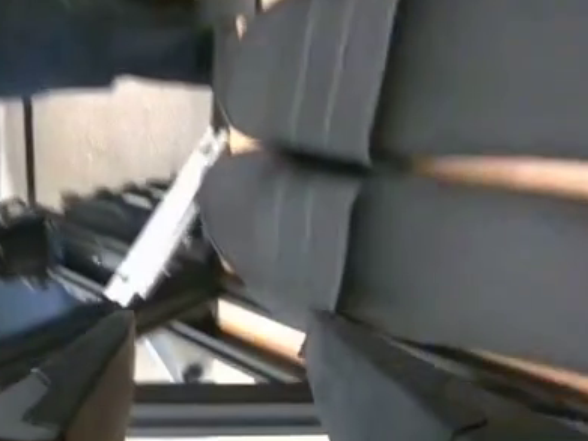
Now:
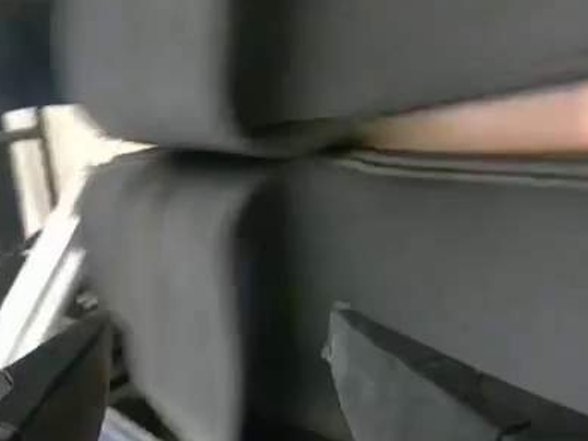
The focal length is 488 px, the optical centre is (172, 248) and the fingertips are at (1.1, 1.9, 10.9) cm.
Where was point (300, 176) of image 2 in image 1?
[383, 188]
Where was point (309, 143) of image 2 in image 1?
[384, 166]
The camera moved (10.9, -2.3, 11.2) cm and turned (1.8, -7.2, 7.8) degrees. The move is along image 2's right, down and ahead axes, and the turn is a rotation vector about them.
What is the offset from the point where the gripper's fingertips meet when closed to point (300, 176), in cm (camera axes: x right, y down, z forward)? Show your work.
Same point in image 1: (383, 188)
Lens distortion: small
Corrected for the turn = (383, 188) rotated by (-1.8, 7.2, -7.8) degrees = (449, 166)
Disparity in x = 449 - 300 = 149 px
Pixels from centre = 449 - 172 = 277 px
Depth = (focal length * move right - pixels from centre * move ahead) / disparity = (488 * 10.9 - 277 * 11.2) / 149 = (5319.2 - 3102.4) / 149 = 2216.8 / 149 = 14.9 cm
Right of the camera = (x - centre x) * depth / focal length = (300 - 172) * 14.9 / 488 = 3.9 cm
Down from the camera = (y - centre y) * depth / focal length = (176 - 248) * 14.9 / 488 = -2.2 cm
Offset = (right, down, depth) - fingertips = (3.9, -2.2, 14.9) - (1.1, 1.9, 10.9) = (2.8, -4.1, 4.0) cm
If I closed now, would that point be between the fingertips? no
